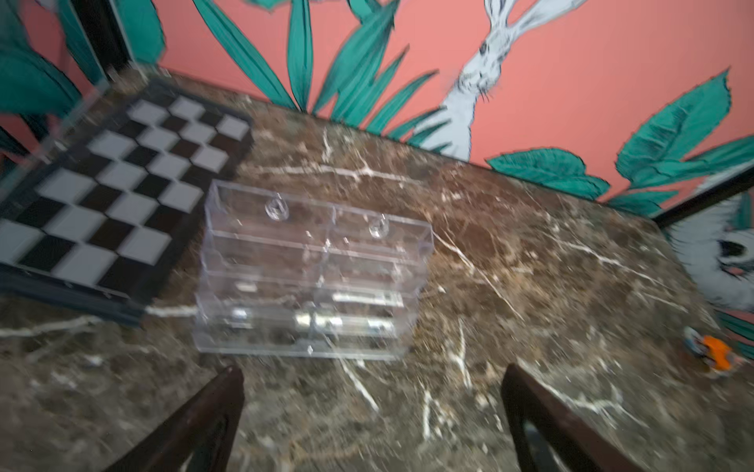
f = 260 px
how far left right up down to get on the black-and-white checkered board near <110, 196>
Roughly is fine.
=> Left 237 millimeters; up 4 millimeters
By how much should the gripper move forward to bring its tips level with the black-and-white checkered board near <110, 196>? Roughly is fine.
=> 165 millimeters
